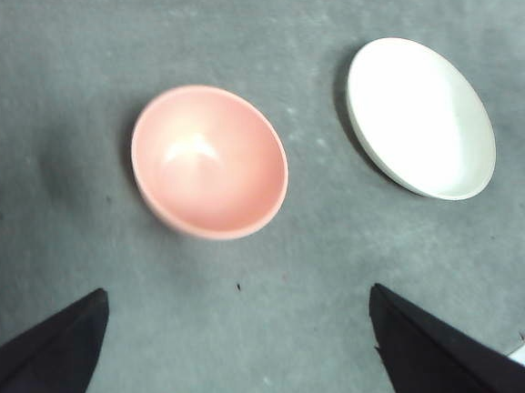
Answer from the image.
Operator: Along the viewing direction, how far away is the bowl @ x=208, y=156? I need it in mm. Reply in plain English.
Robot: The camera sees the bowl @ x=208, y=156 at a depth of 355mm.
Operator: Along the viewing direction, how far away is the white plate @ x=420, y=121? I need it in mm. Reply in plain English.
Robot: The camera sees the white plate @ x=420, y=121 at a depth of 488mm.
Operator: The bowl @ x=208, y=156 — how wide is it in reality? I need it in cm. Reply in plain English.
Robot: A grasp on the bowl @ x=208, y=156 requires a jaw opening of about 12cm.
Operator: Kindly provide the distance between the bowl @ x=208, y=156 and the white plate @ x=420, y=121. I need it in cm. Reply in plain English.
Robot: Taking depth into account, the bowl @ x=208, y=156 and the white plate @ x=420, y=121 are 28cm apart.
